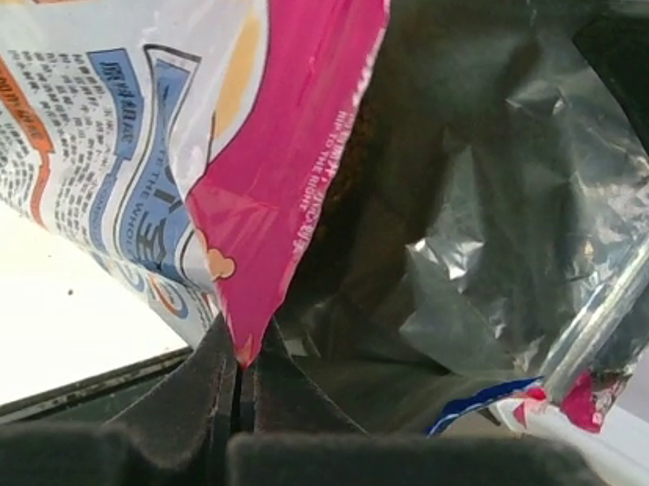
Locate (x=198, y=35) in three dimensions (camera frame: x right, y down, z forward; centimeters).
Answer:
(-2.4, -3.9, 11.3)

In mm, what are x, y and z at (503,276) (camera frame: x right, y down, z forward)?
(62, 12, 219)

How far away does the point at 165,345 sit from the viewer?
499 millimetres

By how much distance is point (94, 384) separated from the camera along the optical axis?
1.548 ft

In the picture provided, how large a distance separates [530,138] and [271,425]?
0.17 m

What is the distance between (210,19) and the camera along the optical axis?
0.362 ft

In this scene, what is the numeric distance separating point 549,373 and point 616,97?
96mm

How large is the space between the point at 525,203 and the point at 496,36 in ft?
0.19

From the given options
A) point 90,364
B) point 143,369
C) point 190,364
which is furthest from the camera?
point 143,369

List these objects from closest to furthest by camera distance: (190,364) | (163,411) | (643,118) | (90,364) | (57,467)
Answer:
(57,467) → (163,411) → (190,364) → (643,118) → (90,364)

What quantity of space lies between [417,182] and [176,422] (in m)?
0.15

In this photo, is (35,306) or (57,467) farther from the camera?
(35,306)

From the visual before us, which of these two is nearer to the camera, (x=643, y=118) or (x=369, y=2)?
(x=369, y=2)

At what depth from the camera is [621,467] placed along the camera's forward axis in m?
0.46

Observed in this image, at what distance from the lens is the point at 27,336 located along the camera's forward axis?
0.42 metres

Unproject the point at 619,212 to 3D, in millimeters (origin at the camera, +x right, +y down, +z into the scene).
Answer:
(101, -10, 218)

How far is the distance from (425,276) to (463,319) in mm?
20

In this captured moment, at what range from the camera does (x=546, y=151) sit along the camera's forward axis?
0.22 m

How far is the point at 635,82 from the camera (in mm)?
201

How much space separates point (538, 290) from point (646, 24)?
9.1 centimetres

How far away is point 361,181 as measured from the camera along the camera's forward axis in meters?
0.22

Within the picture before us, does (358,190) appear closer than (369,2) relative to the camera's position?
No

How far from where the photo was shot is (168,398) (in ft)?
0.29
